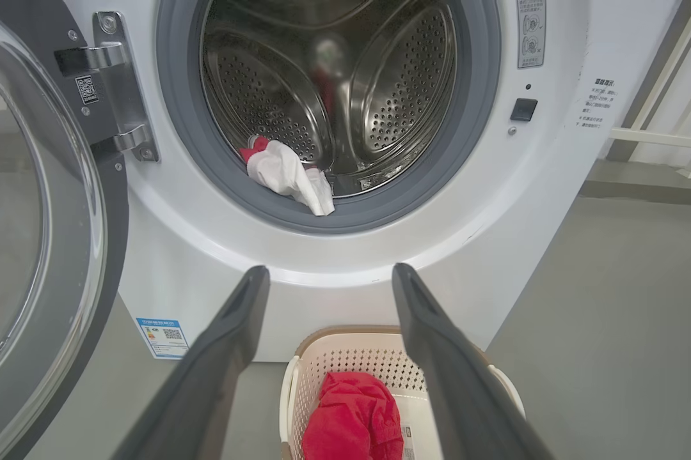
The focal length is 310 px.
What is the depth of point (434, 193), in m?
0.379
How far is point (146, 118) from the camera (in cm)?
32.4
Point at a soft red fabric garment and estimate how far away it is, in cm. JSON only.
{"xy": [353, 427], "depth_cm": 43.3}
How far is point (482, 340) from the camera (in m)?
0.534
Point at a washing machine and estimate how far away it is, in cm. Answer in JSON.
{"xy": [447, 99], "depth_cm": 34.1}
